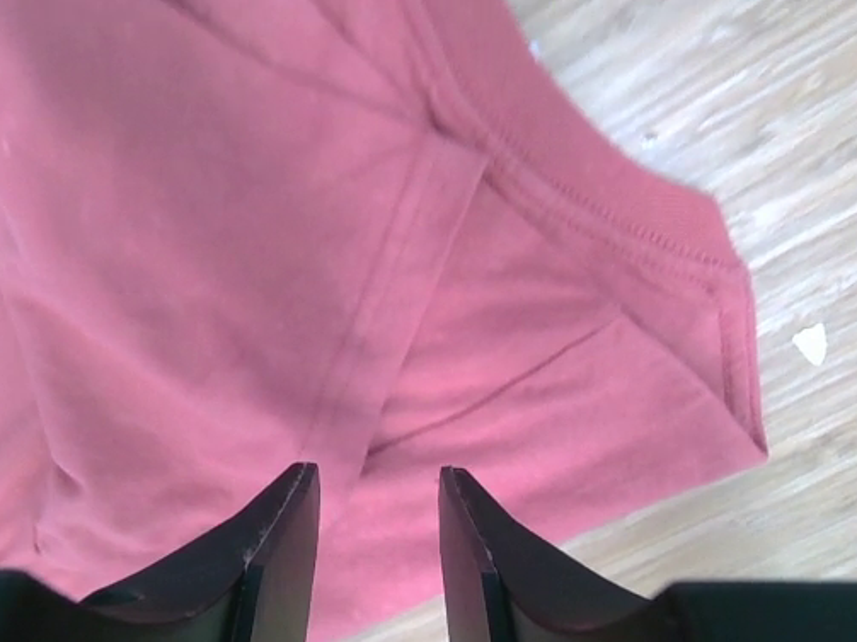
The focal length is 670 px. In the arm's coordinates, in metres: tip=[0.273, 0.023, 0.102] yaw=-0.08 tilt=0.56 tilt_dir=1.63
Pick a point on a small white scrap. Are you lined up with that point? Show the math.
Small white scrap: pixel (811, 343)
Where the gripper would land: (402, 371)
Error right in the picture ≈ 0.139 m
Error up in the picture ≈ 0.013 m
Picture right, in the arm's axes = (cos(yaw), sin(yaw)) = (cos(-0.08), sin(-0.08)) = (0.997, -0.080)
Picture up, in the arm's axes = (-sin(yaw), cos(yaw)) = (0.080, 0.997)
Move = error right × picture right + error up × picture up = 0.139 × (0.997, -0.080) + 0.013 × (0.080, 0.997) = (0.140, 0.002) m
Target = tip + move = (0.273, 0.023) + (0.140, 0.002) = (0.413, 0.025) m
Distance to move = √(0.140² + 0.002²) = 0.140 m
Lined up (within 0.02 m)? 0.140 ≥ 0.02, so no
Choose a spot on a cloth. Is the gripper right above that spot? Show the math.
Cloth: pixel (178, 246)
Where the gripper would land: (402, 371)
Error right in the picture ≈ -0.076 m
Error up in the picture ≈ 0.043 m
Picture right, in the arm's axes = (cos(yaw), sin(yaw)) = (cos(-0.08), sin(-0.08)) = (0.997, -0.080)
Picture up, in the arm's axes = (-sin(yaw), cos(yaw)) = (0.080, 0.997)
Move = error right × picture right + error up × picture up = -0.076 × (0.997, -0.080) + 0.043 × (0.080, 0.997) = (-0.072, 0.049) m
Target = tip + move = (0.273, 0.023) + (-0.072, 0.049) = (0.201, 0.072) m
Distance to move = √((-0.072)² + 0.049²) = 0.087 m
Lined up (within 0.02 m)? 0.087 ≥ 0.02, so no
